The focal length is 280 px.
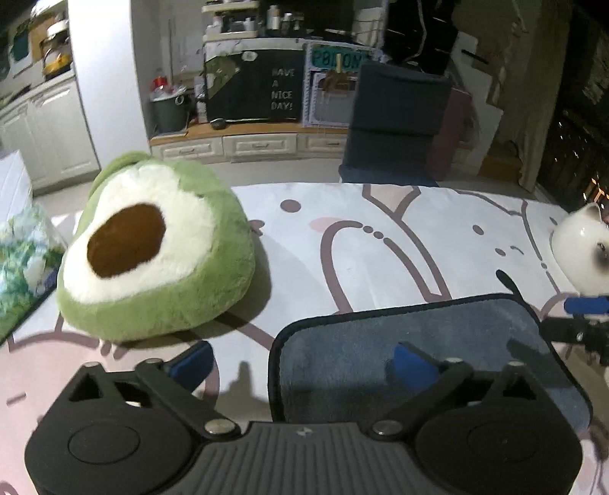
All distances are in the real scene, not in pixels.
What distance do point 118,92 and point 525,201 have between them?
2025 mm

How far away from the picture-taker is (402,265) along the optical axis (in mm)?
290

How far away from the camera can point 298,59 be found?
1.352m

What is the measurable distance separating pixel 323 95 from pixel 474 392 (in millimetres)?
1868

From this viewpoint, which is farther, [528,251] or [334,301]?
[528,251]

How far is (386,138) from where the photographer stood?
3.083ft

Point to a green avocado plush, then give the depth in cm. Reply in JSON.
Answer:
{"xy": [152, 248], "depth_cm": 17.0}

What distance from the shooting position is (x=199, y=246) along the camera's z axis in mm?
177

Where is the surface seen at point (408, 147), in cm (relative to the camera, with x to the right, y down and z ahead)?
(41.8, -51.7, 98.7)

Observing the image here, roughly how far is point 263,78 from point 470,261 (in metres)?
1.731

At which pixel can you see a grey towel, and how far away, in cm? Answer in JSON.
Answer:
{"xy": [342, 355], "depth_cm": 21.6}

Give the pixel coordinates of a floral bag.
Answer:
[23,262]

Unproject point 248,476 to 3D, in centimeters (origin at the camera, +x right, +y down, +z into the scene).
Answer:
(-1.1, 3.8, 4.4)

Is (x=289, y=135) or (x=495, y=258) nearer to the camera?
(x=495, y=258)

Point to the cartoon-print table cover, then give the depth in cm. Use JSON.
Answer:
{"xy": [380, 236], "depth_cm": 31.5}

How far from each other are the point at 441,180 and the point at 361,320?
2.138m

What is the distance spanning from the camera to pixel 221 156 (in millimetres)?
1747

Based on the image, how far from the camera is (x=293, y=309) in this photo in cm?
24.8

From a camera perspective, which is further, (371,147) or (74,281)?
(371,147)

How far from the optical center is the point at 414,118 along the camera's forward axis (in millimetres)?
873

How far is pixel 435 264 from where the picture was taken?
29.6 centimetres

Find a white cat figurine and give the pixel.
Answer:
[582,248]
